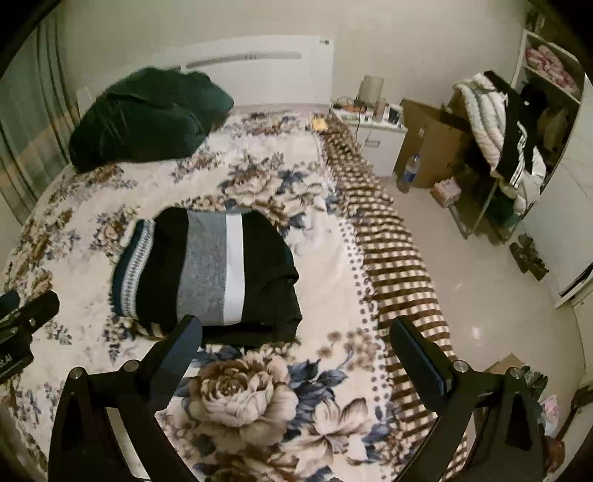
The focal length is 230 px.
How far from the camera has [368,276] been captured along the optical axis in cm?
51.1

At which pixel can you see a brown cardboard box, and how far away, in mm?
[430,145], 1069 mm

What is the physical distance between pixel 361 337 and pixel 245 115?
39.38 inches

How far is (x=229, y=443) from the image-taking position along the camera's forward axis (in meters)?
0.308

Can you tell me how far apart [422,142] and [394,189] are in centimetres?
37.2

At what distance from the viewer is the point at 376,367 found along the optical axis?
395 millimetres

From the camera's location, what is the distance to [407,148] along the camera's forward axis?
47.89 inches

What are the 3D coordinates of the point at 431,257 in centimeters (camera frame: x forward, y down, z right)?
(103.8, 2.5, 72.0)

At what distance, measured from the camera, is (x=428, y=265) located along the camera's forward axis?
1007 millimetres

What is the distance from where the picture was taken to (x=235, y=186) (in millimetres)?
554

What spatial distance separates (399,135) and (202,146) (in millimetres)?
1036

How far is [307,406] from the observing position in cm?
35.5

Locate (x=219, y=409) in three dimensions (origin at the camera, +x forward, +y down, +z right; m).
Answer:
(0.352, 0.305, -0.144)

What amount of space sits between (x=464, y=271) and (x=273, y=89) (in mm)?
1457

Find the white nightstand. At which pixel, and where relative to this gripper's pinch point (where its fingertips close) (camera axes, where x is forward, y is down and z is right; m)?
(378, 137), offset (0.954, -0.669, 0.466)

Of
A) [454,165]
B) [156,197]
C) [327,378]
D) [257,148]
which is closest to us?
[327,378]

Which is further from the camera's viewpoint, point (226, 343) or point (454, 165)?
point (454, 165)

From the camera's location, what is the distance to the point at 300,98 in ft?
3.596

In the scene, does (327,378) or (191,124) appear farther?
(191,124)
